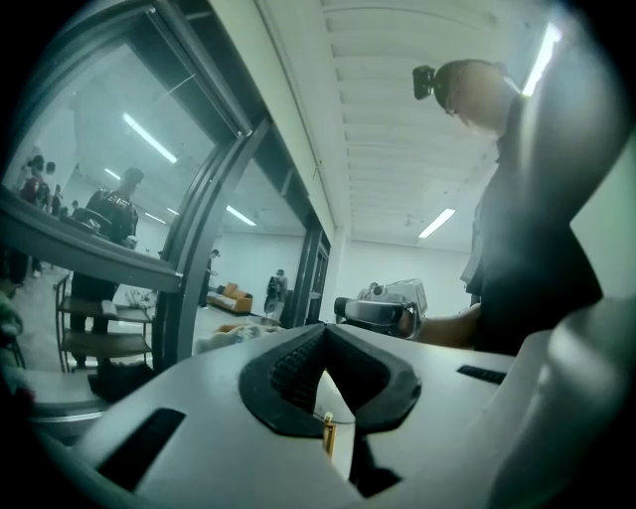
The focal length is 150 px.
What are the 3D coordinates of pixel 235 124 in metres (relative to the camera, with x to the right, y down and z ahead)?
(-0.431, -0.640, 0.556)

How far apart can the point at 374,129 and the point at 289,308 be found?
2.542 m

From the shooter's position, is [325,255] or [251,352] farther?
[325,255]

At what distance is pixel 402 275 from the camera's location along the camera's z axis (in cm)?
356.6

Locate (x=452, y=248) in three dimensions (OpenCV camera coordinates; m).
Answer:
(3.656, -0.106, 3.368)

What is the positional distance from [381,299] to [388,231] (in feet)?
12.311

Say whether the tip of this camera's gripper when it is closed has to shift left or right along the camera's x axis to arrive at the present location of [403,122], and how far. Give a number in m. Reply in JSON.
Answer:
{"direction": "right", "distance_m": 0.893}

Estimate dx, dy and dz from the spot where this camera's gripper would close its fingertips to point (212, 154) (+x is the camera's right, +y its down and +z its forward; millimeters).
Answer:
(-572, -560, 486)

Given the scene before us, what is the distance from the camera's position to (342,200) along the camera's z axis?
2.461 meters

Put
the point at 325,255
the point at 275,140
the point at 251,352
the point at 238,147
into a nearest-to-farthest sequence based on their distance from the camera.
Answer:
the point at 251,352 → the point at 238,147 → the point at 275,140 → the point at 325,255

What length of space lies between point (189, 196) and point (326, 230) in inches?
83.84

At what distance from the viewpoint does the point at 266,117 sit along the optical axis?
0.719 metres

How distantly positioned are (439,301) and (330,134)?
4.342 m

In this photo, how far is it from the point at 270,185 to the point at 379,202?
204.4 centimetres

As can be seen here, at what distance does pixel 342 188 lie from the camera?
2.224 m

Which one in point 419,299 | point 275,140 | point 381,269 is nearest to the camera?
point 419,299

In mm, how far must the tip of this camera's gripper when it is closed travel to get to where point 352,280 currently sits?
3724

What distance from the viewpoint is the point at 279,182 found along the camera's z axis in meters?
1.373

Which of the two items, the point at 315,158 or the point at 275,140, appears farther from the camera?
the point at 315,158

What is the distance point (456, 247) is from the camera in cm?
329.9

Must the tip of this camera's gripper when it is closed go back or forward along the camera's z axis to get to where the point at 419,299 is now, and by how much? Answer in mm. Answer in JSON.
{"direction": "forward", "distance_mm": 115}

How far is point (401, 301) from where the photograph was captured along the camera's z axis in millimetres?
222

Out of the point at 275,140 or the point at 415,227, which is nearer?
the point at 275,140

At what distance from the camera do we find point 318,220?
2.049 metres

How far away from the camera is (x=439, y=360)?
0.156 ft

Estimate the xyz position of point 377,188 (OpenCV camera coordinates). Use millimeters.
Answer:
(944, -1066, 2315)

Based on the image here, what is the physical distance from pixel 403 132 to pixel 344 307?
2.043 m
